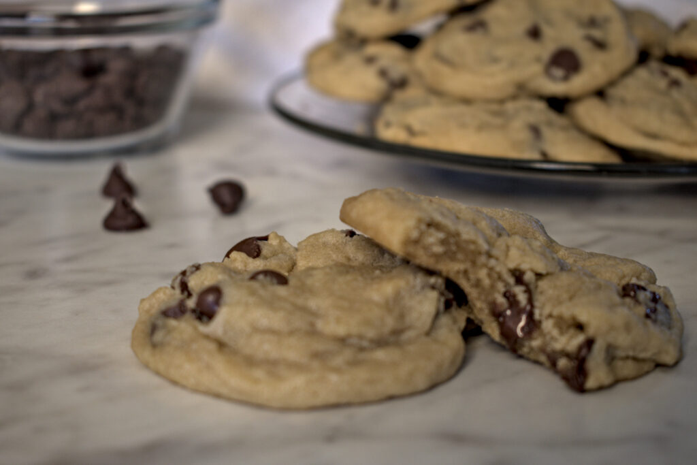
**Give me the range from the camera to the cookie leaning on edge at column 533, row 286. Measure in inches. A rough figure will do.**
9 inches

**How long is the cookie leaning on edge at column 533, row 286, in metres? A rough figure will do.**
0.07 metres

